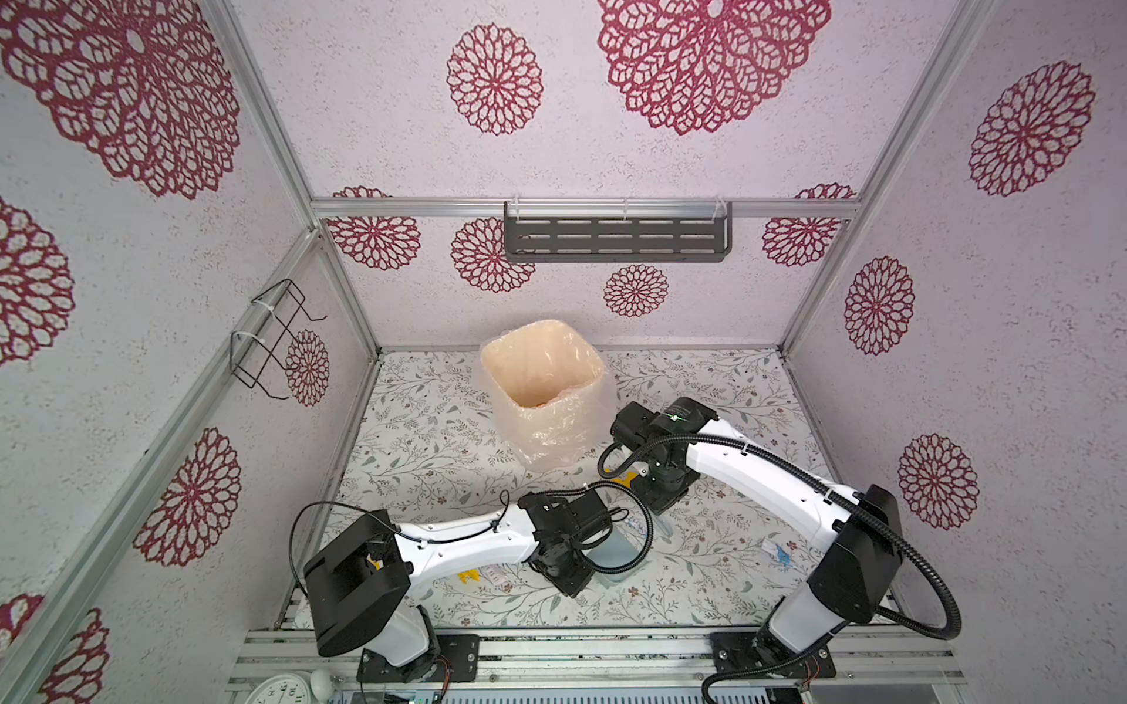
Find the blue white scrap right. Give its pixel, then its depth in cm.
(773, 548), 86.9 cm
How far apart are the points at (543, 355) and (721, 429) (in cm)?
51.1
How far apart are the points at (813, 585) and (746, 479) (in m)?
0.134
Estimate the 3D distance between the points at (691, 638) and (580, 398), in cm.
48.1
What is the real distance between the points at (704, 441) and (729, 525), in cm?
48.1
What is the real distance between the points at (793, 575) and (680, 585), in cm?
22.4
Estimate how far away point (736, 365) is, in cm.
120.5
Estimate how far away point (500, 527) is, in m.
0.537
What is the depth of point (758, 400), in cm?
113.2
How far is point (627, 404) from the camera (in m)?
0.663
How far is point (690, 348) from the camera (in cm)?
125.1
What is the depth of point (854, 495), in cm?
46.1
